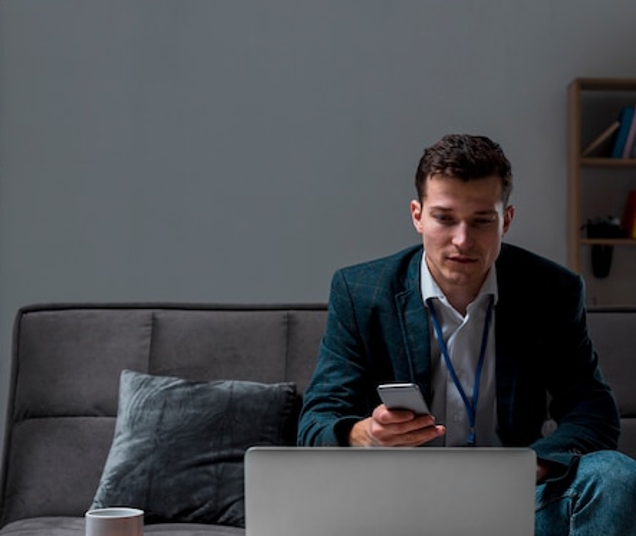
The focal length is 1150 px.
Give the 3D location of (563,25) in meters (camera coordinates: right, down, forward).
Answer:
(1.06, -1.05, 4.89)

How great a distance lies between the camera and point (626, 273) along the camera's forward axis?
4.88 meters

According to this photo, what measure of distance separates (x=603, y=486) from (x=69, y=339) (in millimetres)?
1373

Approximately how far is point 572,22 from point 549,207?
0.81 m

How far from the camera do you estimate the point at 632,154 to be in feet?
15.4

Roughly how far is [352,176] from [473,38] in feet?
2.60

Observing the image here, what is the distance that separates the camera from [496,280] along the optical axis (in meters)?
2.18

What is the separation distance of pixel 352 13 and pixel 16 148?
1.57 m

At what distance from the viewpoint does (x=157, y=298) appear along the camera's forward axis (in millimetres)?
4948

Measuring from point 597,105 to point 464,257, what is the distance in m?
3.07

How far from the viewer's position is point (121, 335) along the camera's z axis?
276 centimetres

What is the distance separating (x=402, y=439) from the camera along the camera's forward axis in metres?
1.73

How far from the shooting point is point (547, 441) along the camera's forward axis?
6.68 ft

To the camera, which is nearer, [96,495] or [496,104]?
[96,495]

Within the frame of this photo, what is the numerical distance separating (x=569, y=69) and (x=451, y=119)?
0.55 meters

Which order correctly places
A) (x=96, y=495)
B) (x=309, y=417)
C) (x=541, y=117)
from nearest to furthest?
(x=309, y=417), (x=96, y=495), (x=541, y=117)

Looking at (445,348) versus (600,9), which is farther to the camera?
(600,9)

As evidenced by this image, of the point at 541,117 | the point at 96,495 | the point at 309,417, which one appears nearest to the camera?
the point at 309,417

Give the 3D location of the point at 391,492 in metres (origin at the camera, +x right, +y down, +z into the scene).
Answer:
(0.08, 0.24, 1.24)

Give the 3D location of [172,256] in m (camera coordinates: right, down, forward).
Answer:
(-0.62, -0.05, 4.96)

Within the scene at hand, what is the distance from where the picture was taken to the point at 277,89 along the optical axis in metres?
4.94

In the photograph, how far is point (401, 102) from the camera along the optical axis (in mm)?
4929

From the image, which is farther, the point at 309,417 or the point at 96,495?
the point at 96,495
